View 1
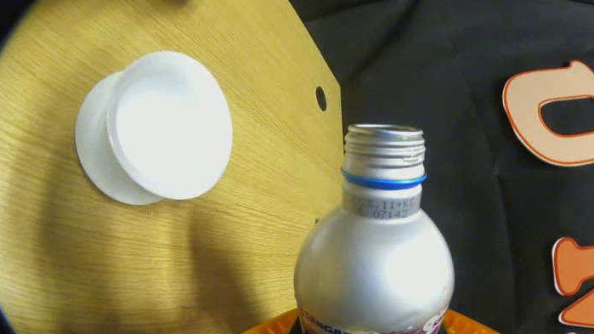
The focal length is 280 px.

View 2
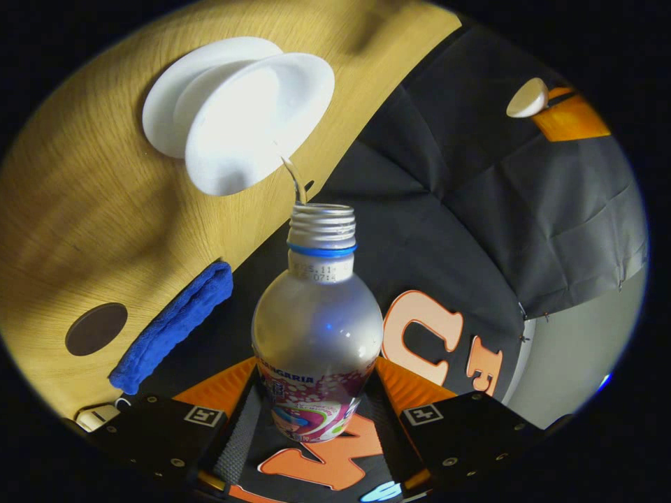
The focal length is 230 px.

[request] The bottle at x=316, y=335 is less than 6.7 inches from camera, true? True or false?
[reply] true
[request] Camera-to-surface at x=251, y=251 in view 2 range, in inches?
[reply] 20.2 inches
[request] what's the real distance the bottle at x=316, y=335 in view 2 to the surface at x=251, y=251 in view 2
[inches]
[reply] 18.8 inches
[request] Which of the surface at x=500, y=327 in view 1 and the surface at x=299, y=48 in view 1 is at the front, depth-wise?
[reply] the surface at x=500, y=327 in view 1
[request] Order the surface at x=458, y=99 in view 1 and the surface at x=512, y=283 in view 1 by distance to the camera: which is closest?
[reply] the surface at x=512, y=283 in view 1
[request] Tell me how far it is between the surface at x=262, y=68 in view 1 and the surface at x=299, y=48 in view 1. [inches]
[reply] 7.1 inches
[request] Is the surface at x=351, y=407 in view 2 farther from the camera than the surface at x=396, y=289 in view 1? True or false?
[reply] true
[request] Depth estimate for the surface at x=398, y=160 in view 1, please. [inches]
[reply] 3.0 inches
